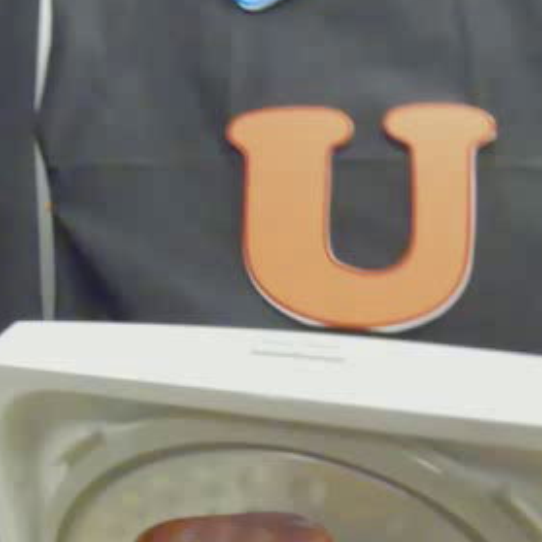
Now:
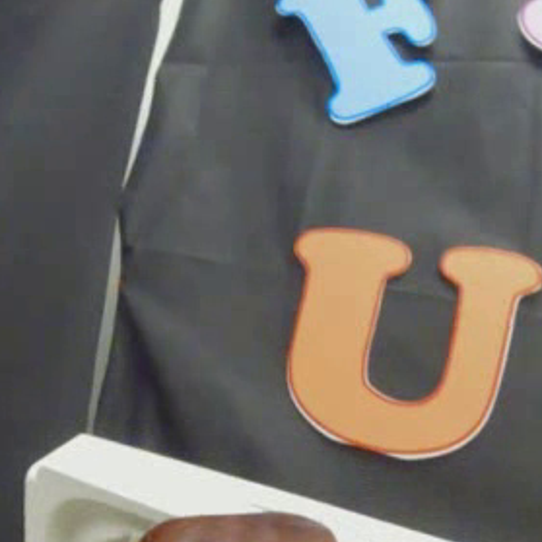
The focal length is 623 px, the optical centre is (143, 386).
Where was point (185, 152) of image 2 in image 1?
[95, 63]
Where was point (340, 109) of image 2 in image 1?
out of view
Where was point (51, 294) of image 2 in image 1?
out of view
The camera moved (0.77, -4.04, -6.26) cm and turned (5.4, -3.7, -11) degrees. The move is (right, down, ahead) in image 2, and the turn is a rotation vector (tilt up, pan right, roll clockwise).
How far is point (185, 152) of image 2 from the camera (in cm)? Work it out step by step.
Match in image 1: (95, 63)
Lens distortion: too large to triangulate
Depth ≈ 84.5 cm
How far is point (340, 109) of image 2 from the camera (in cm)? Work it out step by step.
Match in image 1: out of view, so can't triangulate
Depth ≈ 75.2 cm
